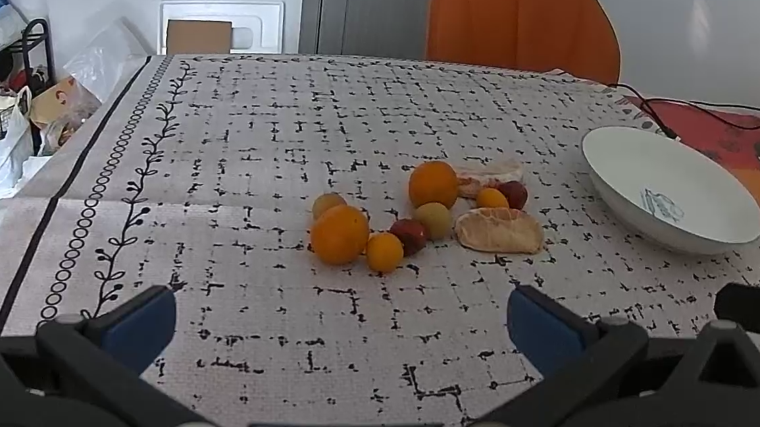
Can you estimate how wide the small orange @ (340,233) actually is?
I'd estimate 3.6 cm.

